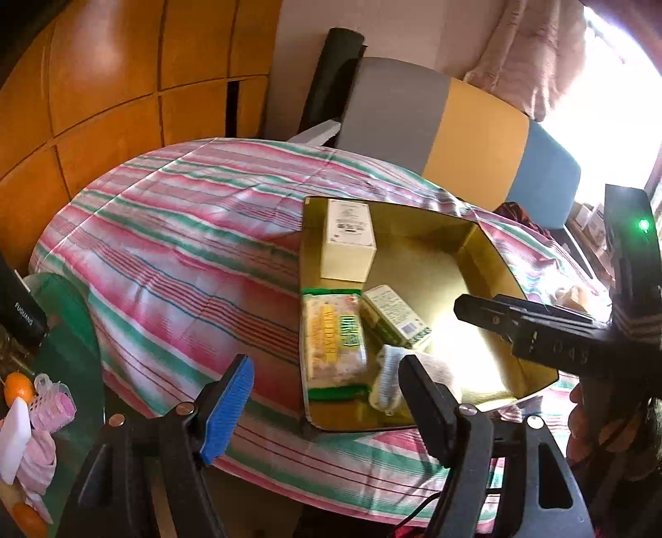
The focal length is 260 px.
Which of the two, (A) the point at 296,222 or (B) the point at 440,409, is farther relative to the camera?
(A) the point at 296,222

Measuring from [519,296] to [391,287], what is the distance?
0.175m

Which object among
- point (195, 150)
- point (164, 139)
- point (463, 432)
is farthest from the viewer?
point (164, 139)

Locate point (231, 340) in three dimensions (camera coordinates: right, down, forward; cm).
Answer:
(-8.7, 4.8, 22.3)

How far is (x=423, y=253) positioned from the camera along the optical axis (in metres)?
0.353

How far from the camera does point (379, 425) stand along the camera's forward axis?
18.9cm

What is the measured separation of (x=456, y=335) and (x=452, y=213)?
28.2cm

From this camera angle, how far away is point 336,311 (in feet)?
0.763

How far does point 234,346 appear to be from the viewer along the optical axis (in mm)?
219

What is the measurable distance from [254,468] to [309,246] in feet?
0.828

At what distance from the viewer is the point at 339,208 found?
0.302 m

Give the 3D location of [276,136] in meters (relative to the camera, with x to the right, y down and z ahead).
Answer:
(-0.277, -0.852, 1.229)

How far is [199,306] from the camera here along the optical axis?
0.790 ft

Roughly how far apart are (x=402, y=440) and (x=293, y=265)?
221mm

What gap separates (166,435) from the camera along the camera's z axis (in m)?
0.058

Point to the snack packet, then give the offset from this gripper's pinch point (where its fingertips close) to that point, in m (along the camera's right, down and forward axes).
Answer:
[333, 346], offset (0.007, 0.013, 0.079)

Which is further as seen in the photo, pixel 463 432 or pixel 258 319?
pixel 258 319

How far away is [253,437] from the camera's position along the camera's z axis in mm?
171
